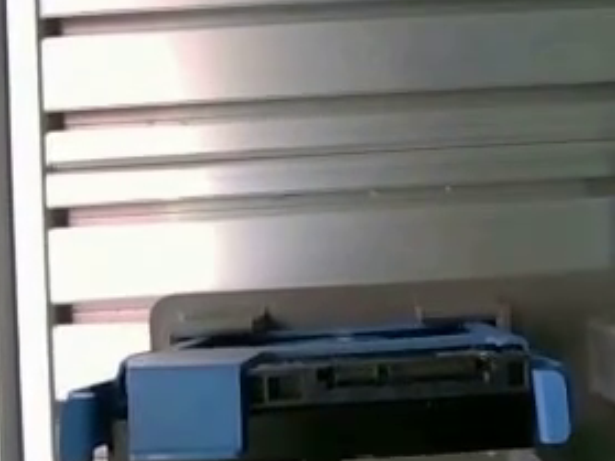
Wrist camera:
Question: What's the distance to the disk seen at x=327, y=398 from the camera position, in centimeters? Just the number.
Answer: 20.3

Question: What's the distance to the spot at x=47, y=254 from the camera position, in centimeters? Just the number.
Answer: 37.0

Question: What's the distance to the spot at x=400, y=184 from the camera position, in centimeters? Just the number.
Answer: 35.8

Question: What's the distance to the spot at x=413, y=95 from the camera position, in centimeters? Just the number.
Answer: 35.9

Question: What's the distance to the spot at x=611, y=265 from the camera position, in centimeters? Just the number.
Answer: 34.9

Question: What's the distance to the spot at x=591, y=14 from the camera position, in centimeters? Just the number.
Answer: 35.3

